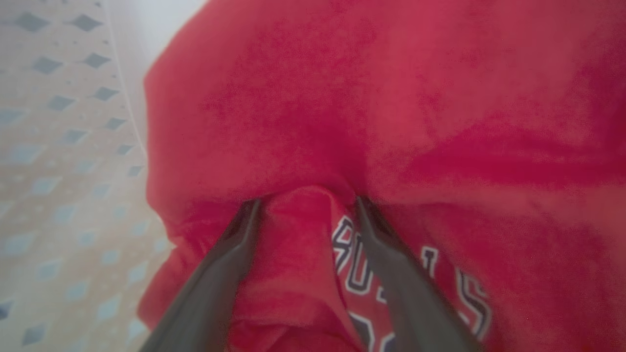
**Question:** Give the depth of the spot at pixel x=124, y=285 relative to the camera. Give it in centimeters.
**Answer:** 21.5 cm.

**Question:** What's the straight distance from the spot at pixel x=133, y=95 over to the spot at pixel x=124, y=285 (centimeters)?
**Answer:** 19.1 cm.

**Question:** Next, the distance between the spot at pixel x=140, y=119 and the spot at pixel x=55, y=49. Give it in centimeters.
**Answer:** 4.4 cm.

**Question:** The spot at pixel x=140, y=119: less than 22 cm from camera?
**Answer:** Yep.

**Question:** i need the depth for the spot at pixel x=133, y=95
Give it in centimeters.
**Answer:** 11.7 cm.

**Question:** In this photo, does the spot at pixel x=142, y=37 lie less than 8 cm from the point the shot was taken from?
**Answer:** Nope.

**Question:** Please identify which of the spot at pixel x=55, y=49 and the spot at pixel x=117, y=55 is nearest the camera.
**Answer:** The spot at pixel x=55, y=49.

